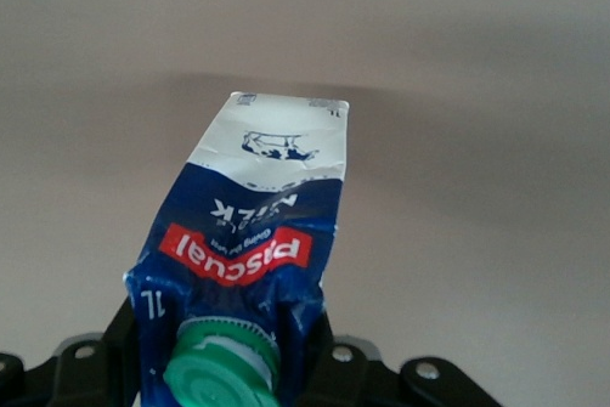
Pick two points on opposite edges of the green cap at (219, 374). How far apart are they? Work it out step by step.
True size ≈ 2.8 cm
Endpoints: (164, 374), (277, 374)
Apparent size = 277 - 164 = 113 px
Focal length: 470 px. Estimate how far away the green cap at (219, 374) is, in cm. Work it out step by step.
Distance = focal length * true size / apparent size = 470 * 2.8 / 113 = 11.6 cm
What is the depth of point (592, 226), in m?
0.43
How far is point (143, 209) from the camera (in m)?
0.47
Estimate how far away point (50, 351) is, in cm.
58.1
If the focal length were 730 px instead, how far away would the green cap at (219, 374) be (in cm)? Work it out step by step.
Distance = focal length * true size / apparent size = 730 * 2.8 / 113 = 18.1 cm
